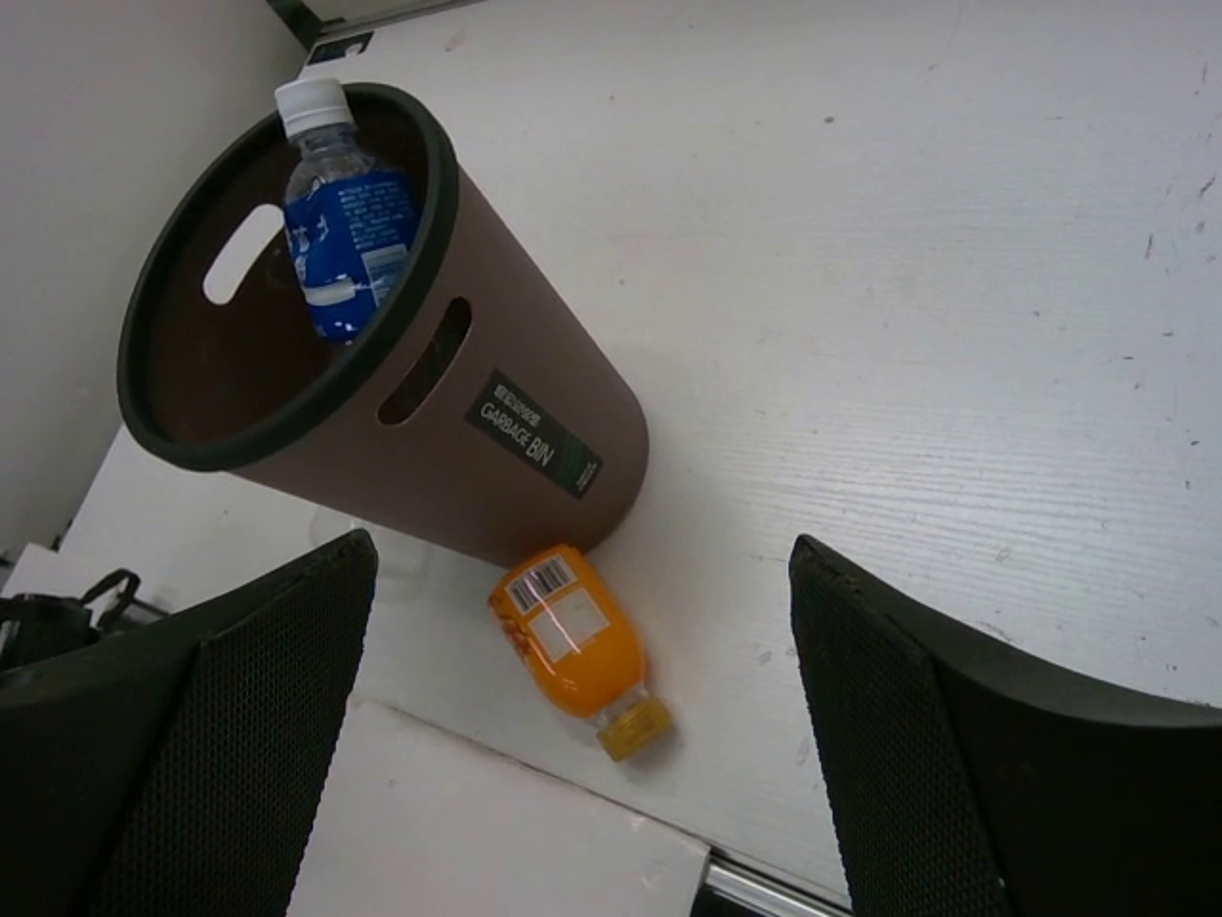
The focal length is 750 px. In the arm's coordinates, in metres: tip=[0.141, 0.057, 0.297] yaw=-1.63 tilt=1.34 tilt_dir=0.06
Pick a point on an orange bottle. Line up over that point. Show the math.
Orange bottle: at (566, 625)
Going straight down, the gripper lands at: (845, 710)
Gap right in the picture ~ -0.131 m
Gap up in the picture ~ 0.043 m
Picture right, in the arm's axes = (cos(yaw), sin(yaw)) = (cos(-1.63), sin(-1.63)) = (-0.059, -0.998)
Picture up, in the arm's axes = (-sin(yaw), cos(yaw)) = (0.998, -0.059)
Move = gap right * picture right + gap up * picture up = -0.131 * (-0.059, -0.998) + 0.043 * (0.998, -0.059) = (0.051, 0.128) m
Goal = tip + move = (0.141, 0.057) + (0.051, 0.128) = (0.192, 0.185) m
Distance to move = sqrt(0.051**2 + 0.128**2) = 0.138 m
Lined up already (within 0.02 m)? 0.138 >= 0.02, so no
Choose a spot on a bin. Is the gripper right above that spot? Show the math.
Bin: at (472, 425)
Going straight down, the gripper lands at: (845, 710)
Gap right in the picture ~ -0.122 m
Gap up in the picture ~ 0.112 m
Picture right, in the arm's axes = (cos(yaw), sin(yaw)) = (cos(-1.63), sin(-1.63)) = (-0.059, -0.998)
Picture up, in the arm's axes = (-sin(yaw), cos(yaw)) = (0.998, -0.059)
Move = gap right * picture right + gap up * picture up = -0.122 * (-0.059, -0.998) + 0.112 * (0.998, -0.059) = (0.119, 0.115) m
Goal = tip + move = (0.141, 0.057) + (0.119, 0.115) = (0.260, 0.172) m
Distance to move = sqrt(0.119**2 + 0.115**2) = 0.165 m
Lined up (within 0.02 m)? 0.165 >= 0.02, so no
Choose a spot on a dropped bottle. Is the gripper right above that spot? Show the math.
Dropped bottle: at (350, 205)
Going straight down, the gripper lands at: (845, 710)
Gap right in the picture ~ -0.149 m
Gap up in the picture ~ 0.197 m
Picture right, in the arm's axes = (cos(yaw), sin(yaw)) = (cos(-1.63), sin(-1.63)) = (-0.059, -0.998)
Picture up, in the arm's axes = (-sin(yaw), cos(yaw)) = (0.998, -0.059)
Move = gap right * picture right + gap up * picture up = -0.149 * (-0.059, -0.998) + 0.197 * (0.998, -0.059) = (0.205, 0.137) m
Goal = tip + move = (0.141, 0.057) + (0.205, 0.137) = (0.346, 0.194) m
Distance to move = sqrt(0.205**2 + 0.137**2) = 0.247 m
Lined up (within 0.02 m)? 0.247 >= 0.02, so no
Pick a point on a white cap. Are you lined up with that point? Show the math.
White cap: at (312, 104)
Going straight down, the gripper lands at: (845, 710)
Gap right in the picture ~ -0.155 m
Gap up in the picture ~ 0.236 m
Picture right, in the arm's axes = (cos(yaw), sin(yaw)) = (cos(-1.63), sin(-1.63)) = (-0.059, -0.998)
Picture up, in the arm's axes = (-sin(yaw), cos(yaw)) = (0.998, -0.059)
Move = gap right * picture right + gap up * picture up = -0.155 * (-0.059, -0.998) + 0.236 * (0.998, -0.059) = (0.245, 0.141) m
Goal = tip + move = (0.141, 0.057) + (0.245, 0.141) = (0.386, 0.198) m
Distance to move = sqrt(0.245**2 + 0.141**2) = 0.283 m
Lined up (within 0.02 m)? 0.283 >= 0.02, so no
